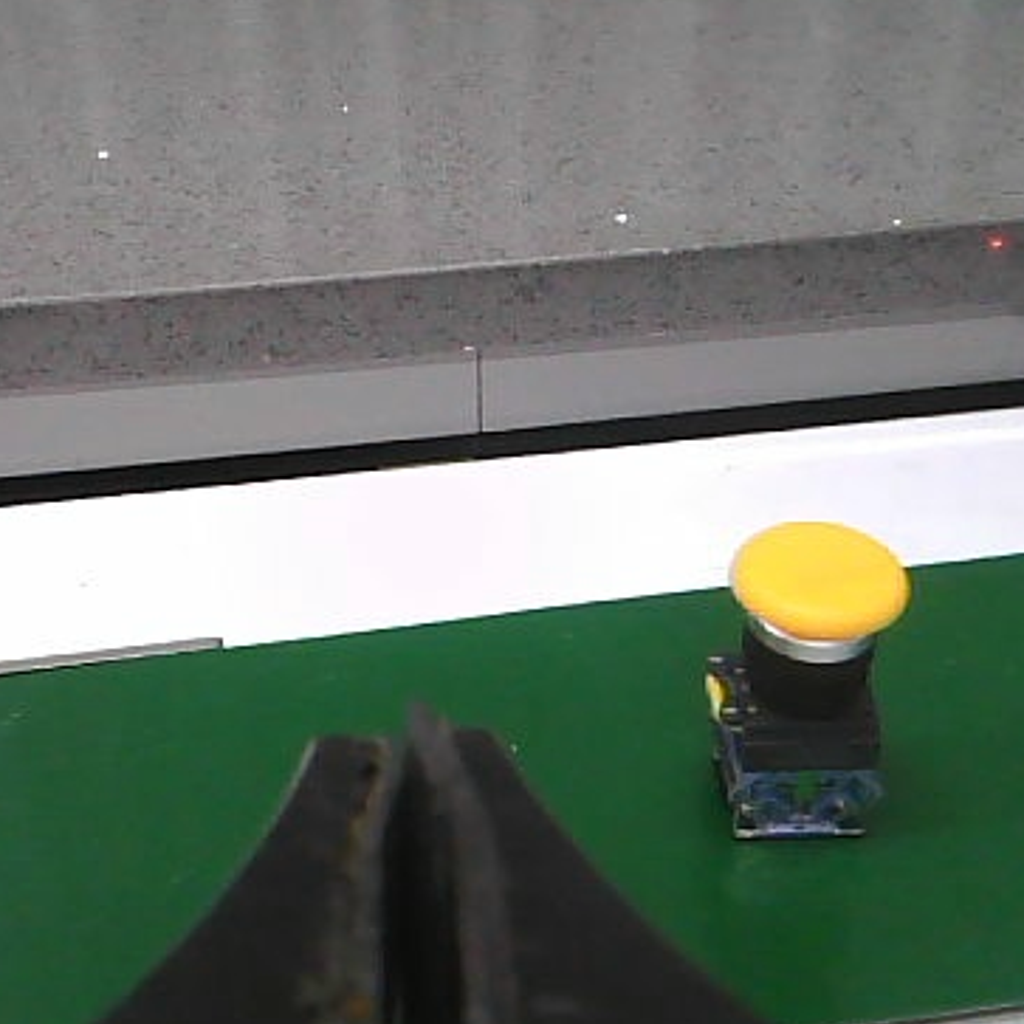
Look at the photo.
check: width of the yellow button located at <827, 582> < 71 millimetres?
Yes
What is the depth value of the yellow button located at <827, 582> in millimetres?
Judging by eye, the yellow button located at <827, 582> is 318 millimetres from the camera.
